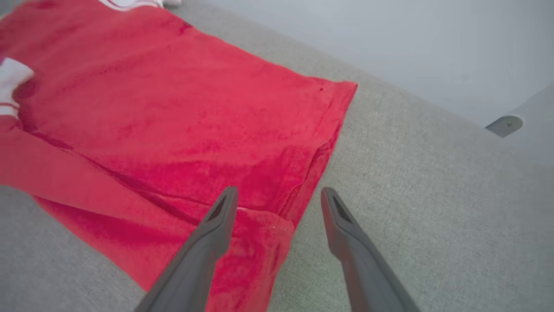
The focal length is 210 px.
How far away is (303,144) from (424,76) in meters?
0.342

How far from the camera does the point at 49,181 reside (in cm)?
15.0

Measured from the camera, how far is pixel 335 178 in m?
0.190

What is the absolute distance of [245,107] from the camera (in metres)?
0.210

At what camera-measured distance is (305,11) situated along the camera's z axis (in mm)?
396

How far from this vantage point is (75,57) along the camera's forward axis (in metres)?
0.219

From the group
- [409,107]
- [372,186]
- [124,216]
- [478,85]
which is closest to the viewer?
[124,216]

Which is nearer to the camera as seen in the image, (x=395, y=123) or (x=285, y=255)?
(x=285, y=255)

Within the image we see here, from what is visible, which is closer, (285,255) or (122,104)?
(285,255)

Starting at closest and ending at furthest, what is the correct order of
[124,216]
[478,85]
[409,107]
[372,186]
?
[124,216] < [372,186] < [409,107] < [478,85]

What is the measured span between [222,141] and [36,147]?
14.7 centimetres

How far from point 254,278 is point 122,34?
0.288m

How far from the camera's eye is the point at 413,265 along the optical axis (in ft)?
0.546

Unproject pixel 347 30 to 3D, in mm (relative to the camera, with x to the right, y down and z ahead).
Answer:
(131, -228, 386)

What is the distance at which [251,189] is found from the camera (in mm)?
171

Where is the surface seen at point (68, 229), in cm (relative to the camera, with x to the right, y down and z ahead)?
(-15.5, 5.6, 15.3)

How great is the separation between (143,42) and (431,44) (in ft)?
1.364

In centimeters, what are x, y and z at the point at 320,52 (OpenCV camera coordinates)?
(5.8, -13.4, 27.7)

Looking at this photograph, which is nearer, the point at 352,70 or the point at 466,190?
the point at 466,190

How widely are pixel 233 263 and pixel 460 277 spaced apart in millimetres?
182

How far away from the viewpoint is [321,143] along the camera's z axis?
19.2 cm

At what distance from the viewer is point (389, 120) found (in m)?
0.231

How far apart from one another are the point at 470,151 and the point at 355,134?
5.19 inches
